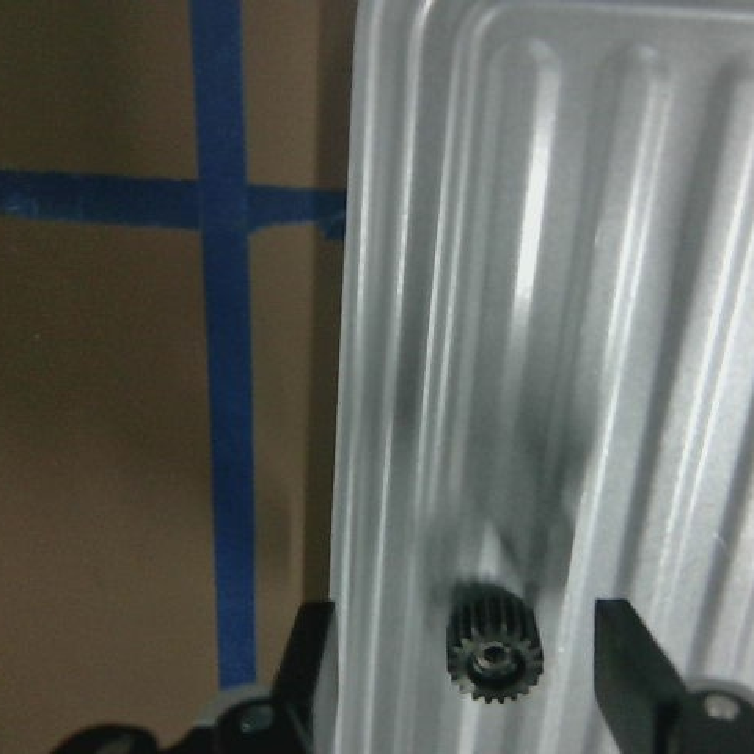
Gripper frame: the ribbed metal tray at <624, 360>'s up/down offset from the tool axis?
up: 0.063 m
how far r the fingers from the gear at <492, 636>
approx. 0.007 m
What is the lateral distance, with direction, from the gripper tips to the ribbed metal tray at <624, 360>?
right: 0.032 m
